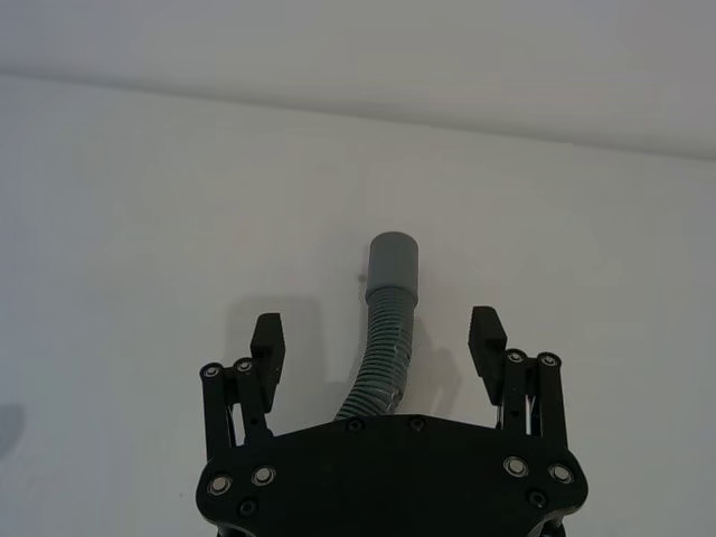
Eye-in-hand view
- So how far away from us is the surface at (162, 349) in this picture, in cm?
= 23.2
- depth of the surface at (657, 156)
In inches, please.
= 12.4
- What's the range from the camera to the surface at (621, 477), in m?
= 0.179
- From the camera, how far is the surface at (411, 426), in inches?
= 4.5
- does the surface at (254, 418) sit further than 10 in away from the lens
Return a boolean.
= False
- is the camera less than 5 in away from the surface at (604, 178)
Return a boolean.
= False
